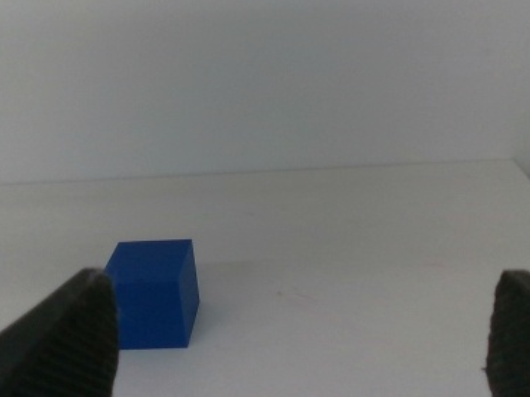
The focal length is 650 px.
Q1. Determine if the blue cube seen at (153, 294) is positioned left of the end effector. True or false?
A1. True

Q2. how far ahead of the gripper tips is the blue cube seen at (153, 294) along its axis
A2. The blue cube seen at (153, 294): 237mm.

